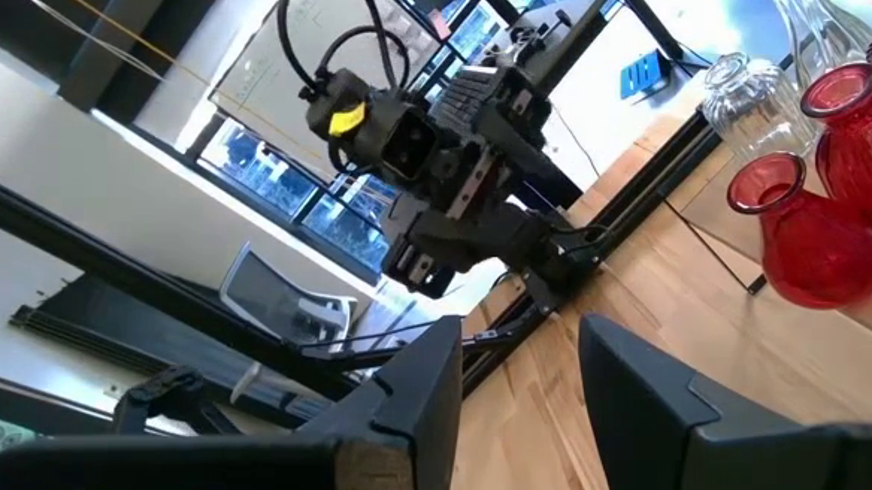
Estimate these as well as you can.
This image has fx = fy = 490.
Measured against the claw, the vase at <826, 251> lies right.
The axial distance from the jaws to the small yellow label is 283 mm.
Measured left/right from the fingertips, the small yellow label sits 107 mm to the left.
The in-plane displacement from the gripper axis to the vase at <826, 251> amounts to 193 mm to the right and 43 mm down.
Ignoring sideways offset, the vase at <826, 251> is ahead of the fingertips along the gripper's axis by 166 mm.
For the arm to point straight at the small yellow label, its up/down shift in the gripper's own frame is 21 mm up.
